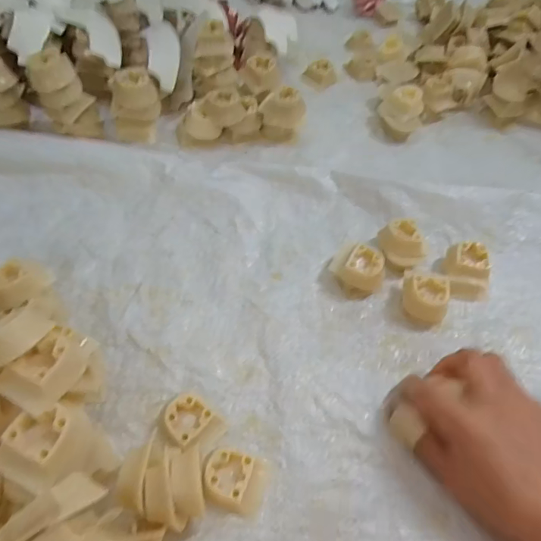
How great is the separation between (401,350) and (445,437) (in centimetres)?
9.0

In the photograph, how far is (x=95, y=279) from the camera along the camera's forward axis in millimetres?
382

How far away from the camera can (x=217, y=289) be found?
388 millimetres

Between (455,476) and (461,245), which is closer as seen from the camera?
(455,476)

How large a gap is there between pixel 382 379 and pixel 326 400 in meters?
0.051

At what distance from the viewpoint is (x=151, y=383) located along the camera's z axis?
33.2 cm

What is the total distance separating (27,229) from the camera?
41.3 cm

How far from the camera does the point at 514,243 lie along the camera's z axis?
43.8 centimetres

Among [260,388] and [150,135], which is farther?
[150,135]

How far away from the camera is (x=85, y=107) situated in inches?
17.93

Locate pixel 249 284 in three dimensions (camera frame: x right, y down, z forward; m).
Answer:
(-0.019, 0.013, 0.392)

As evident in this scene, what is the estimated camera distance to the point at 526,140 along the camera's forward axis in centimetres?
55.5

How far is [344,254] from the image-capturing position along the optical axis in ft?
1.274

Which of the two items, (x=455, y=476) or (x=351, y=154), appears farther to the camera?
(x=351, y=154)

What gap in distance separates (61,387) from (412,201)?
1.187ft

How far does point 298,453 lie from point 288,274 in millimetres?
156

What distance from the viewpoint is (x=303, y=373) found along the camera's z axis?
0.341m

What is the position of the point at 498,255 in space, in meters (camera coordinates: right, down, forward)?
(0.227, -0.015, 0.432)

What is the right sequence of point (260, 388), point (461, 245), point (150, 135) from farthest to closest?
point (150, 135)
point (461, 245)
point (260, 388)

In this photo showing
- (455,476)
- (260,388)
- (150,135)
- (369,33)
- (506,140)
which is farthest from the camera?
(369,33)

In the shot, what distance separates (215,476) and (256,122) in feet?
1.228

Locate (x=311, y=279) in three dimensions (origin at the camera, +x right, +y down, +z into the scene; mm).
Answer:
(37, 9, 399)

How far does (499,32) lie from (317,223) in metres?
0.420
